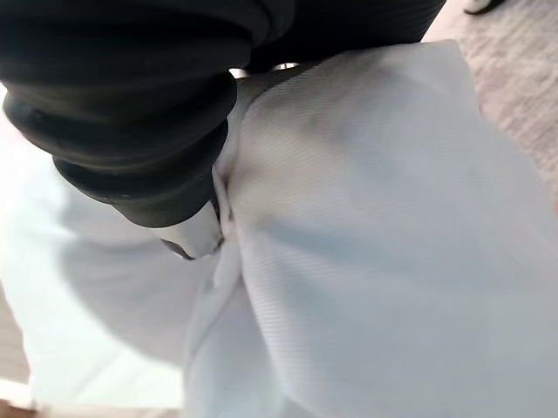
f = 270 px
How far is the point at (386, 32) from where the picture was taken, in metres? 0.077 metres.
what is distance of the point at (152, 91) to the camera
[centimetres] 4.8 centimetres.
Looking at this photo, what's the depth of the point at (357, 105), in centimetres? 8.9 centimetres.
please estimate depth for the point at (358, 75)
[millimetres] 89 millimetres.
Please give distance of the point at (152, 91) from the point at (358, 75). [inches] 2.7 inches.
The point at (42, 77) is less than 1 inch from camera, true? No.
